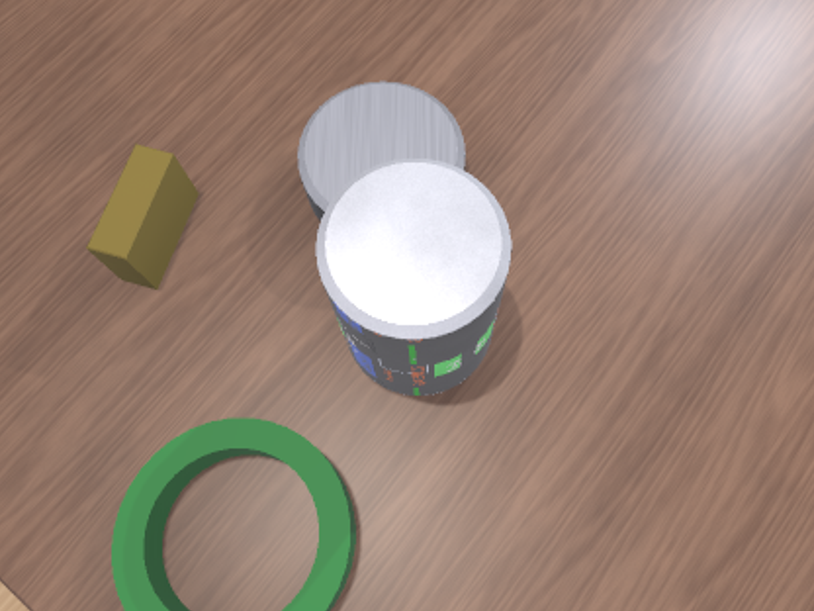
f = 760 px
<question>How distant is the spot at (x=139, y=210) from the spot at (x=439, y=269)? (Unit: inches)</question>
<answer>Approximately 6 inches.</answer>
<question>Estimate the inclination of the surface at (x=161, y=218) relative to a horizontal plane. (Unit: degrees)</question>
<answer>Approximately 90 deg.</answer>
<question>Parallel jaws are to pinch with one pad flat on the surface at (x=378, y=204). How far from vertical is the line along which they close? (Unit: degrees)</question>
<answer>Approximately 0 deg.</answer>
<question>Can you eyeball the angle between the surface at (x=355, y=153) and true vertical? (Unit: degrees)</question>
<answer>Approximately 90 deg.</answer>
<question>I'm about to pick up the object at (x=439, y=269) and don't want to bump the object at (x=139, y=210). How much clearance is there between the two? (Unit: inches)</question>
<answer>Approximately 4 inches.</answer>
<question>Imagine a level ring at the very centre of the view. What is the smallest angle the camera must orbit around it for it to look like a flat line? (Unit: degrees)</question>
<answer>Approximately 72 deg.</answer>
